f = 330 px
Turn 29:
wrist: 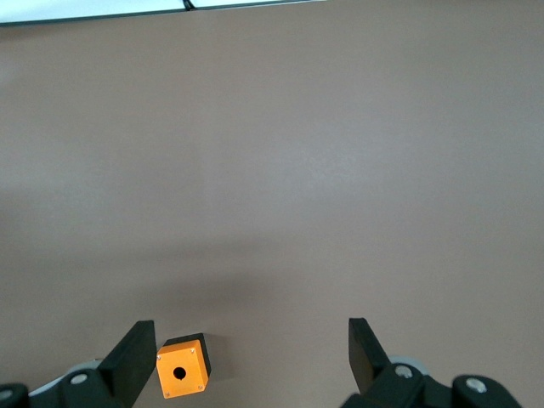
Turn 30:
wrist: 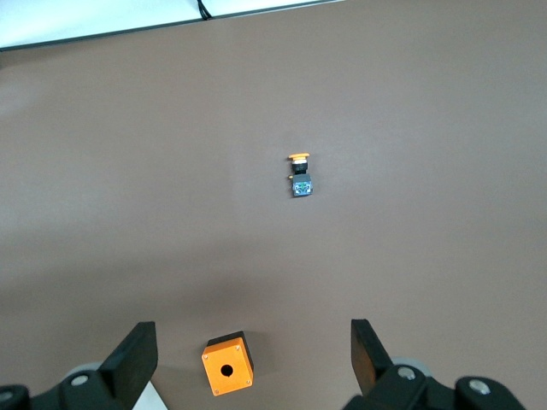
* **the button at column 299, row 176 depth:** 0.603 m.
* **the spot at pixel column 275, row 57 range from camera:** 0.620 m.
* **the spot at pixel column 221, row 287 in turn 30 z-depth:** 0.639 m.
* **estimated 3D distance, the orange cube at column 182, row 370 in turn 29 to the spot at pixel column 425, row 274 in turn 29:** 0.468 m.
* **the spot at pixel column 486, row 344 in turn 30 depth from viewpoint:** 0.641 m.
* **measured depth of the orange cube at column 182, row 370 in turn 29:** 0.566 m.
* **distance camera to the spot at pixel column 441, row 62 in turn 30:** 0.620 m.
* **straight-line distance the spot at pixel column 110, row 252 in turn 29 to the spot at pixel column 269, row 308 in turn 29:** 0.316 m.
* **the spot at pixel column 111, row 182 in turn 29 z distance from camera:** 0.611 m.
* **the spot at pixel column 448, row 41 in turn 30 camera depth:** 0.618 m.
